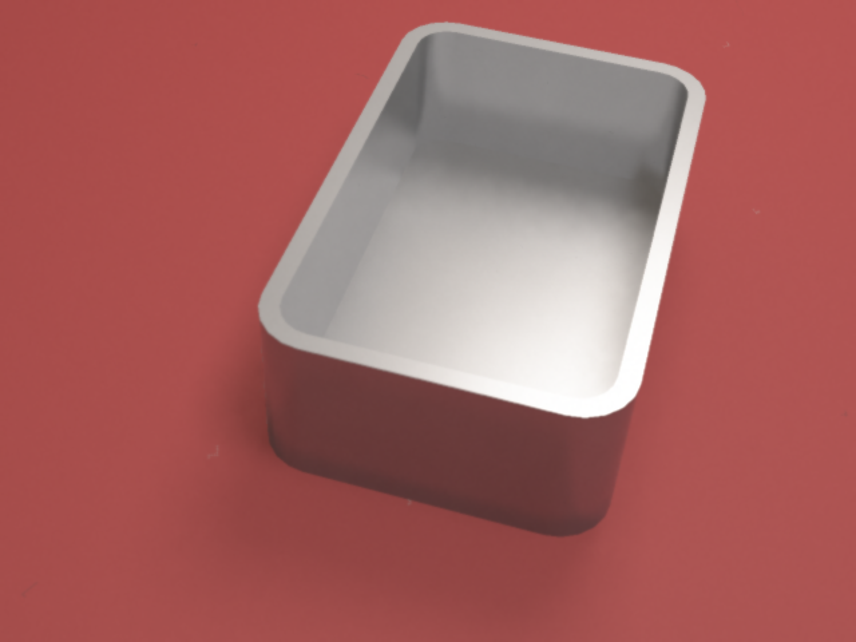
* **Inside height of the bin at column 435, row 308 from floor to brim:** 55 millimetres
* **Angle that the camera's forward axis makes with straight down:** 44°
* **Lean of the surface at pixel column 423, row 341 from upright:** 90°
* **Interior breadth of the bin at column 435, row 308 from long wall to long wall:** 110 millimetres
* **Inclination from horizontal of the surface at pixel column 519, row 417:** 90°
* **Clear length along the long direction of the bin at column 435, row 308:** 180 millimetres
